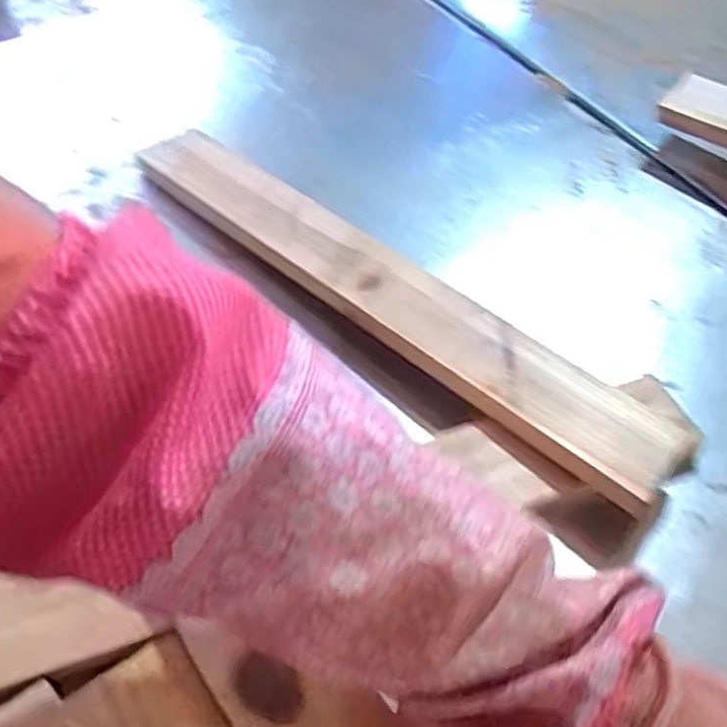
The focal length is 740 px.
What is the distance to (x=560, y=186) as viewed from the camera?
2.039 feet

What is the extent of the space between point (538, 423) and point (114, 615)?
0.246m

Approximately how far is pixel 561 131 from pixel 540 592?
522 mm

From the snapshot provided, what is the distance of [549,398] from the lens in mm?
440

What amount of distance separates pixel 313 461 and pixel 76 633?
0.743 ft

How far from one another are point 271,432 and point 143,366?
0.040m

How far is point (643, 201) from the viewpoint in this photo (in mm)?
609

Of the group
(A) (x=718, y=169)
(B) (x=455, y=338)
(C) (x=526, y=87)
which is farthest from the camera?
(C) (x=526, y=87)

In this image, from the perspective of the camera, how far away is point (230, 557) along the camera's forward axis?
0.728ft

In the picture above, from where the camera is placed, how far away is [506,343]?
18.38 inches

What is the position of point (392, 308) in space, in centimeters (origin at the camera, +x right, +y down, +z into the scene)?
(2.0, -3.7, 49.0)

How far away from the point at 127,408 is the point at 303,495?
0.055 m

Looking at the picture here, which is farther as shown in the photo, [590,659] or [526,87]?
[526,87]

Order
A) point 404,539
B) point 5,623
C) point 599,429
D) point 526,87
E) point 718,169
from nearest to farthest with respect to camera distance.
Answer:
point 404,539, point 5,623, point 599,429, point 718,169, point 526,87

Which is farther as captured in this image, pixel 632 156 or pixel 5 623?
pixel 632 156

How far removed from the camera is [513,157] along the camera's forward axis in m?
0.643

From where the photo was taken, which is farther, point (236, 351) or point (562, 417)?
point (562, 417)

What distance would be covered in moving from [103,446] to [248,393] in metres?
0.041

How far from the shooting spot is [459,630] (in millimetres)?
237

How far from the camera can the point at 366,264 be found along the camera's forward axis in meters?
0.518

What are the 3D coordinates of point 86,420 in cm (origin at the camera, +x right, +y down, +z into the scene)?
(-7.5, 1.5, 20.8)

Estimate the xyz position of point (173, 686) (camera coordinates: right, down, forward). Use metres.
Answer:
(-0.088, 0.149, 0.361)

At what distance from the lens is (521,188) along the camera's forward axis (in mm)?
615
